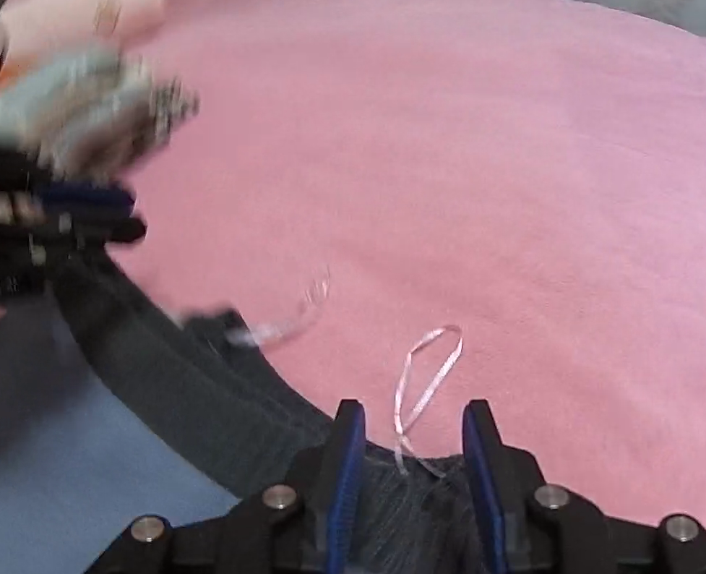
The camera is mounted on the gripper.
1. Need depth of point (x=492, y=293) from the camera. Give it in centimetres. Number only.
24.1
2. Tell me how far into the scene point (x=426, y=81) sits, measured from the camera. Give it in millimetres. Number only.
461
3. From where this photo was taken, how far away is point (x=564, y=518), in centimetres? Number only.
6.6
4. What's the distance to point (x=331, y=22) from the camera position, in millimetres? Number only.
712
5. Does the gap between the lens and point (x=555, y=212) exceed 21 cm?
Yes.
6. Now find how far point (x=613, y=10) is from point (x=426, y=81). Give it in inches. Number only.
34.3
